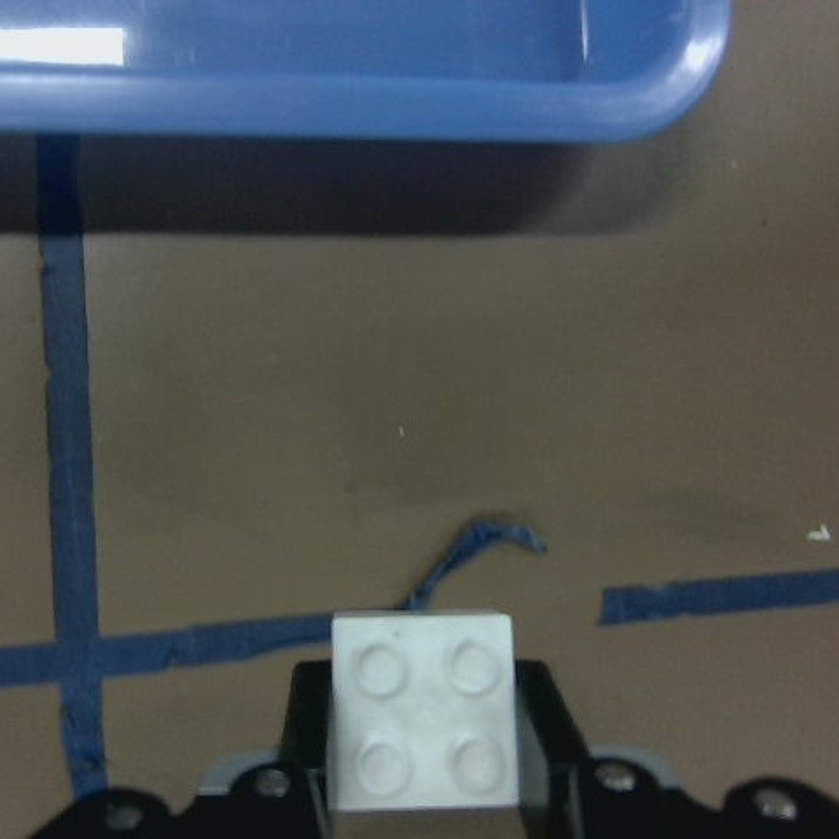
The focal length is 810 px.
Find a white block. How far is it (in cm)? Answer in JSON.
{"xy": [423, 682], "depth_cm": 14.2}
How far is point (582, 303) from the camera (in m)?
0.223
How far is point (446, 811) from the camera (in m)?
0.205
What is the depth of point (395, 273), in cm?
21.4
